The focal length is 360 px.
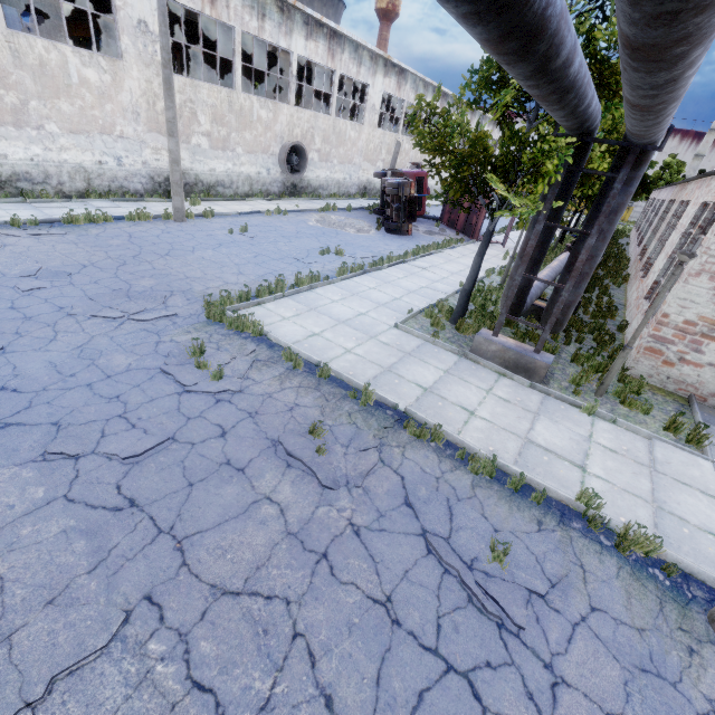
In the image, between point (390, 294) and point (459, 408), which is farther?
point (390, 294)

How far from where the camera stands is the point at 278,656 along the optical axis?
3.22 meters

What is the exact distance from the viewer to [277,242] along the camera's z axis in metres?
14.9

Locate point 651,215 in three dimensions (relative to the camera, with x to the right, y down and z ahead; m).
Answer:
(21.64, -10.47, 26.28)

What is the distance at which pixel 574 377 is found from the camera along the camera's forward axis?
8.49m

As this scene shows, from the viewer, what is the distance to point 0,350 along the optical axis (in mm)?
6121

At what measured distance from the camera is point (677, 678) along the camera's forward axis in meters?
3.60

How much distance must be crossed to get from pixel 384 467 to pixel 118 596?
3.37 m

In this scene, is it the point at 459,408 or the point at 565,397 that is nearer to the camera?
the point at 459,408

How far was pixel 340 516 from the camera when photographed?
178 inches

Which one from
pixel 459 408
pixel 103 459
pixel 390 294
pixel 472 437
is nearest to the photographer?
pixel 103 459

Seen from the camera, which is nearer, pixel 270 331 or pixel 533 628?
pixel 533 628

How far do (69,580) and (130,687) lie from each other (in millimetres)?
1213

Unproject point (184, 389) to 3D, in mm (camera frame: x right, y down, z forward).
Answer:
(-2903, 535, 6012)

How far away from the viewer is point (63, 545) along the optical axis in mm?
3711

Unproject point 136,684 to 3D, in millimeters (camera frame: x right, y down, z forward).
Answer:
(-1801, 2667, 2918)

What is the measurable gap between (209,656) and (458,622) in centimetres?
242

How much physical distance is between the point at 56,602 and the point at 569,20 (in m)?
6.86

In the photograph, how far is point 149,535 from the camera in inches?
155

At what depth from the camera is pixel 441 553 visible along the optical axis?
428 centimetres

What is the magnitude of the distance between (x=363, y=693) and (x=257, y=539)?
1.77 metres

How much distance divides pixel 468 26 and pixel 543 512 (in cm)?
554

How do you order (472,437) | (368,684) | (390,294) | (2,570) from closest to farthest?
(368,684) < (2,570) < (472,437) < (390,294)
